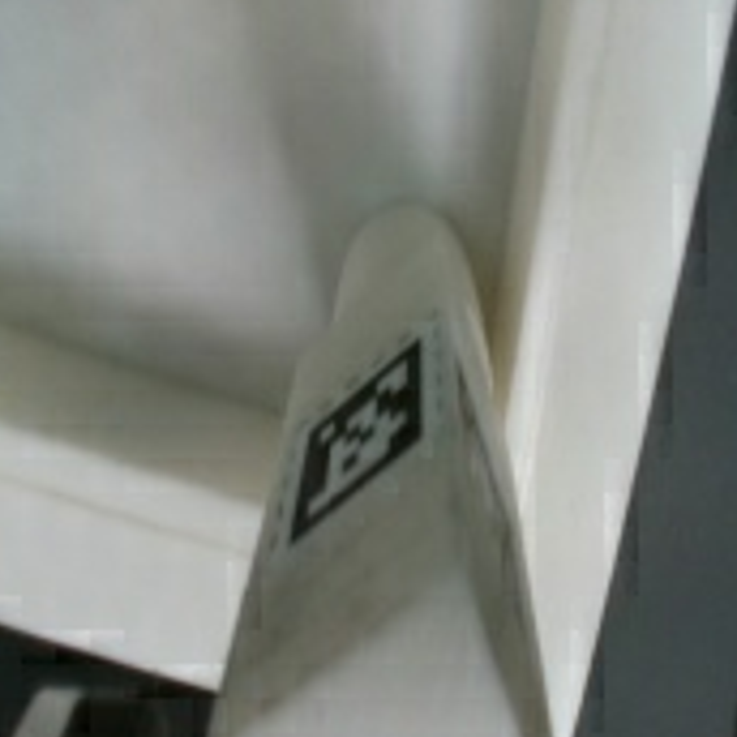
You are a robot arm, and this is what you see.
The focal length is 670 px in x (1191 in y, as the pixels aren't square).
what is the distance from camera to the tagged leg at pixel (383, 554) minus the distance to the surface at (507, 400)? -5.8cm
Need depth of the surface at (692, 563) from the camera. 17.1cm
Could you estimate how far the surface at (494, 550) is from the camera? 8.4cm
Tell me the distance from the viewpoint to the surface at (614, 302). 12.7cm
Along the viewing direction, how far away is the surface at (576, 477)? 13.6cm
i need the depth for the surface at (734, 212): 15.1cm
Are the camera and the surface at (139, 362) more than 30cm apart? No
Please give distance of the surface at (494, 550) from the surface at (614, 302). 5.7cm
